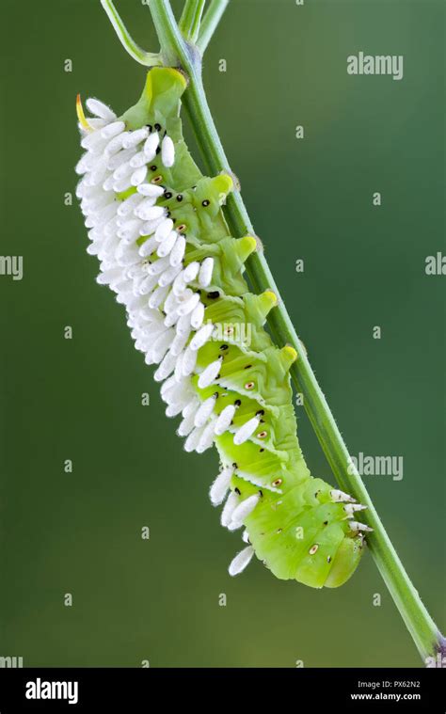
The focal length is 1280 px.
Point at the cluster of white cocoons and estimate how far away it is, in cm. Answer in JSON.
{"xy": [155, 283], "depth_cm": 14.8}
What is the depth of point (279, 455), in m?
0.151
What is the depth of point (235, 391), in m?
0.149
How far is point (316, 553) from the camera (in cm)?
14.8
